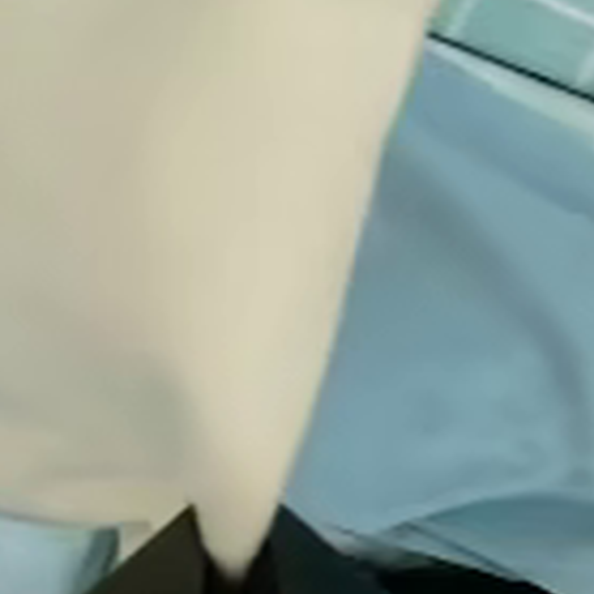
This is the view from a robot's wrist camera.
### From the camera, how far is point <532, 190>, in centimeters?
39.0 cm

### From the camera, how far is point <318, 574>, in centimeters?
15.2 cm

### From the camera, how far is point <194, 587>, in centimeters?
14.9 cm

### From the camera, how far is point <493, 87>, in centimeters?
38.7 cm

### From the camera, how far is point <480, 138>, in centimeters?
38.4 cm

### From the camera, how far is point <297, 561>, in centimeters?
15.8 cm

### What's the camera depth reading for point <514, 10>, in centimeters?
37.5 cm

